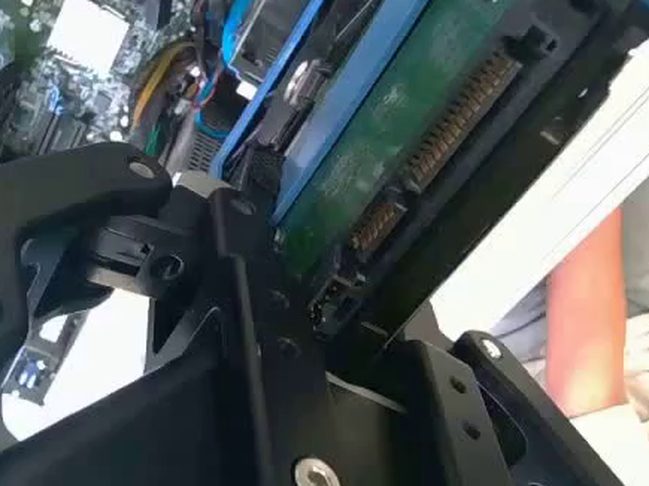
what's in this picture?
A black gripper is reaching toward a green circuit board with connectors in a dark housing, with blue rails, wires and a circuit board at the upper left and someone's arm at the right.
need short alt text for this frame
Black gripper over opened computer hardware
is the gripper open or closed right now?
It looks open, with a gap between the two black jaws.
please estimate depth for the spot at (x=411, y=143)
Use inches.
About 3.9 inches.
